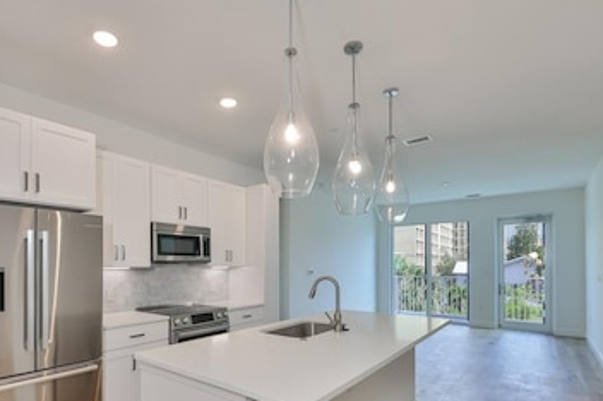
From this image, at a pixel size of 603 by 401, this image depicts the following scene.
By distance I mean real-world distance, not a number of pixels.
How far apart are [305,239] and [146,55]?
3.91 m

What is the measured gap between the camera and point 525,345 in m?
6.26

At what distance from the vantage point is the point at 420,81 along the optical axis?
312 cm

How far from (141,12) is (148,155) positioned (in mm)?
1935

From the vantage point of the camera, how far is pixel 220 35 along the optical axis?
2.37 m

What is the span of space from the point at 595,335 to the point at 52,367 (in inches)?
269

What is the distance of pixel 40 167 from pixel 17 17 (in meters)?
0.86

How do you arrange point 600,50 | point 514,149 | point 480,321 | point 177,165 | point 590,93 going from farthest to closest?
point 480,321
point 514,149
point 177,165
point 590,93
point 600,50

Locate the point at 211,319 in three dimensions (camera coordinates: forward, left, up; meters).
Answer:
(3.43, 0.87, -1.14)

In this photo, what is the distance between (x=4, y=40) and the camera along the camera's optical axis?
7.38 ft

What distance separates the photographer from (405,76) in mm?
3027

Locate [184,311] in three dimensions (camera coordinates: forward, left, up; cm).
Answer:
(334, 111, -104)

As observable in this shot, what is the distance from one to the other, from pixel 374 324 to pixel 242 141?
2.42 meters

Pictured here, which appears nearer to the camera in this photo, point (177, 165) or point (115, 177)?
point (115, 177)

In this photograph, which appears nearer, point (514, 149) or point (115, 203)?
point (115, 203)

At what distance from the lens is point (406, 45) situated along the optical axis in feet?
8.64

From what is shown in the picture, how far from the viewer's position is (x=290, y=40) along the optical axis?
2.41 metres

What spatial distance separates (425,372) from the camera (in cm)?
450

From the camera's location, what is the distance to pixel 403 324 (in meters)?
2.85

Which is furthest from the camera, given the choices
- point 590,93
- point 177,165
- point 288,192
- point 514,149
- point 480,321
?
point 480,321

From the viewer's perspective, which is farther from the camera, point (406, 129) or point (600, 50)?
point (406, 129)

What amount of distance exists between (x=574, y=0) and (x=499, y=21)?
32 cm

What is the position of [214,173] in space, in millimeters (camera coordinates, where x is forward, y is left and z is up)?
(4684, 1100, 283)
